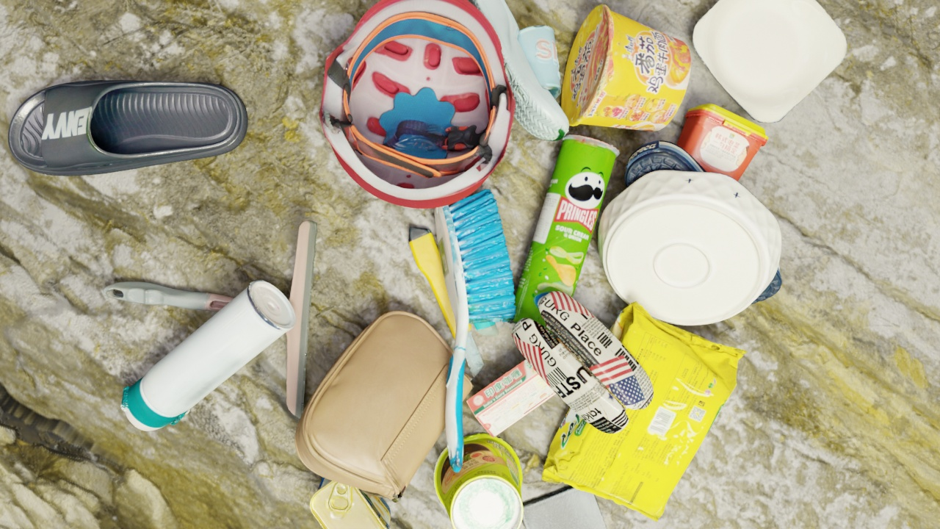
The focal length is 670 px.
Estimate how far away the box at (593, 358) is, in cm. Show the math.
Edges: (537, 296), (643, 409)
Actual span parallel to the image plane ≈ 17.2 cm
Apparent span = sqrt((643 - 537)^2 + (409 - 296)^2) = 155 px
Depth = focal length * actual span / apparent span = 670 * 17.2 / 155 = 74.3 cm
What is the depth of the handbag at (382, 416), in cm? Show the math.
Edges: (427, 321), (323, 478)
Actual span parallel to the image plane ≈ 21.3 cm
Apparent span = sqrt((427 - 323)^2 + (478 - 321)^2) = 188 px
Depth = focal length * actual span / apparent span = 670 * 21.3 / 188 = 75.9 cm
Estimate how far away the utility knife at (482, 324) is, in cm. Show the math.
Edges: (457, 203), (486, 334)
Actual span parallel to the image plane ≈ 16.7 cm
Apparent span = sqrt((486 - 457)^2 + (334 - 203)^2) = 134 px
Depth = focal length * actual span / apparent span = 670 * 16.7 / 134 = 83.5 cm
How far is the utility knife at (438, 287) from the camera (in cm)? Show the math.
Edges: (416, 226), (474, 376)
Actual span parallel to the image plane ≈ 19.9 cm
Apparent span = sqrt((474 - 416)^2 + (376 - 226)^2) = 161 px
Depth = focal length * actual span / apparent span = 670 * 19.9 / 161 = 82.8 cm
